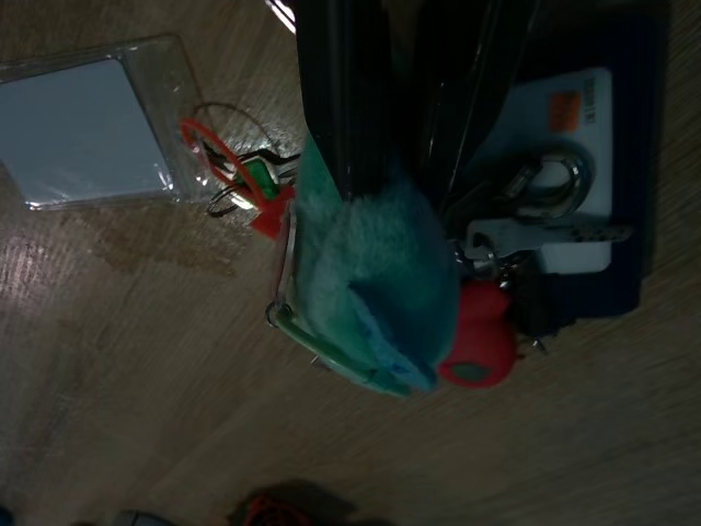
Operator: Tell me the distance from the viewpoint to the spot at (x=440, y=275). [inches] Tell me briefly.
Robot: Estimated at 3.5 inches.
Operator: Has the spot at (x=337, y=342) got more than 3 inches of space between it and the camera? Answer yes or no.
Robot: Yes.
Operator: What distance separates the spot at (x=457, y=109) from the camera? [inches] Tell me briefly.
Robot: 2.8 inches.
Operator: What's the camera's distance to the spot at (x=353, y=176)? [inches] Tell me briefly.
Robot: 3.1 inches.
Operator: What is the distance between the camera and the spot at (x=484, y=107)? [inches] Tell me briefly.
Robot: Roughly 2.8 inches from the viewpoint.
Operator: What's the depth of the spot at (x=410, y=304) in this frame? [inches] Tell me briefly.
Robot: 3.4 inches, roughly.
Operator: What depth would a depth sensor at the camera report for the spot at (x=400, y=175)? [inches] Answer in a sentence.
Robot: It's about 3.2 inches away.
